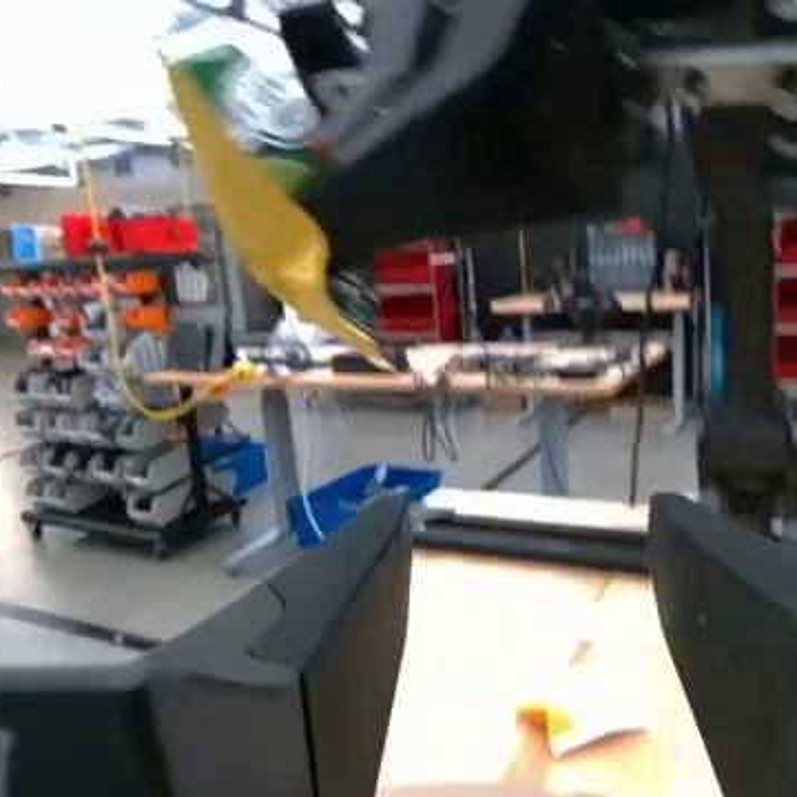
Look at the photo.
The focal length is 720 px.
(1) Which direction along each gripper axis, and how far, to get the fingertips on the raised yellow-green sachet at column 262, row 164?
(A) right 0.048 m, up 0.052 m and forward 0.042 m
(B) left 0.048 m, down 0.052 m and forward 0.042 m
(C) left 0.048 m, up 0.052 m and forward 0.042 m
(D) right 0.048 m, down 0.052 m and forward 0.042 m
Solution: C
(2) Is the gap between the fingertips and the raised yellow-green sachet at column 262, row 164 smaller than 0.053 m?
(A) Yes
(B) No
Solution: B
